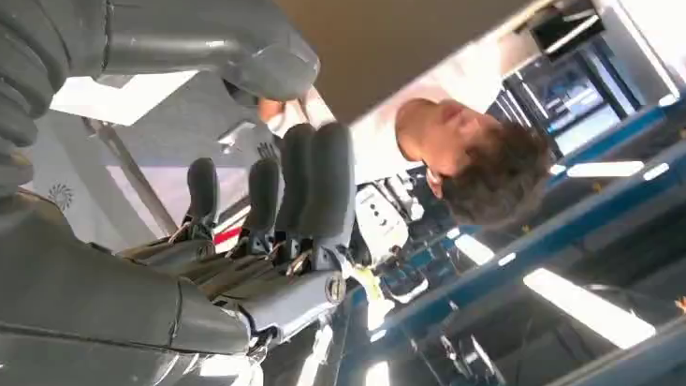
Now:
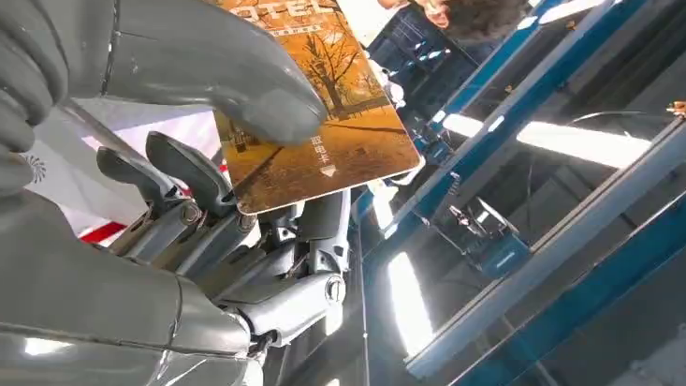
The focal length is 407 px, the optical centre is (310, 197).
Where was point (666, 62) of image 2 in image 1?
[683, 250]
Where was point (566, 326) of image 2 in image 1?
out of view
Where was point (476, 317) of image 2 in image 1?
out of view
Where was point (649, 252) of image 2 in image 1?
out of view
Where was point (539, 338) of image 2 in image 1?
out of view
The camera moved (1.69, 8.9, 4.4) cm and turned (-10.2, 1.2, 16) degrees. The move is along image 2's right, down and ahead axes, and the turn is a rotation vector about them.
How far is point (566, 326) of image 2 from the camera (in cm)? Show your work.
Same point in image 1: out of view, so can't triangulate
Depth by eye ~ 195.2 cm
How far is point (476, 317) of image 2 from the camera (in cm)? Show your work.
Same point in image 1: out of view, so can't triangulate
Depth by eye ~ 238.9 cm
